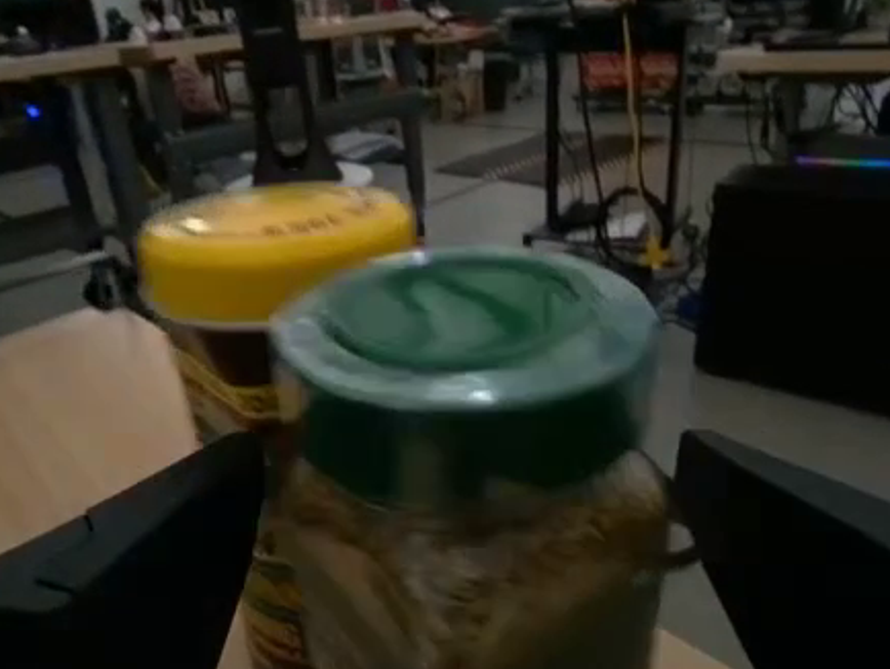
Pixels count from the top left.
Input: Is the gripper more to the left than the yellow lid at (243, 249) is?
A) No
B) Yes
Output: A) No
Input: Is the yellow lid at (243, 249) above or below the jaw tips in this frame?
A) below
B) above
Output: B) above
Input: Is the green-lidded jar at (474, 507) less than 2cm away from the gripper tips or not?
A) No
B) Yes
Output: A) No
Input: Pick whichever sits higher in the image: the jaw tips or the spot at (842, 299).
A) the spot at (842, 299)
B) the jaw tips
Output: A) the spot at (842, 299)
